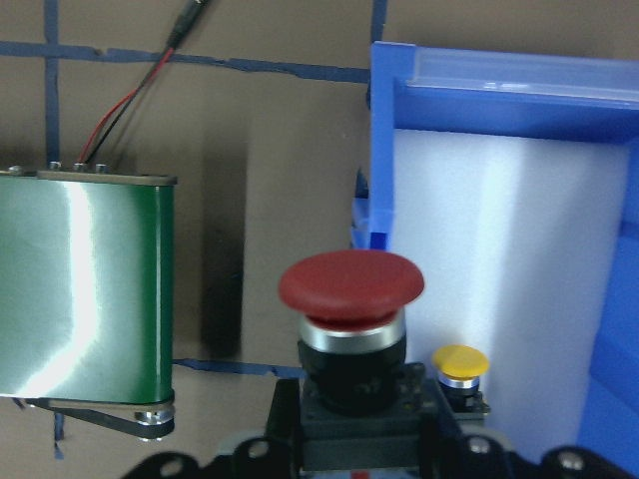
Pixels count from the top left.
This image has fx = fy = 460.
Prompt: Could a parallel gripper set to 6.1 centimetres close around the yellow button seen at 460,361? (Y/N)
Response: Y

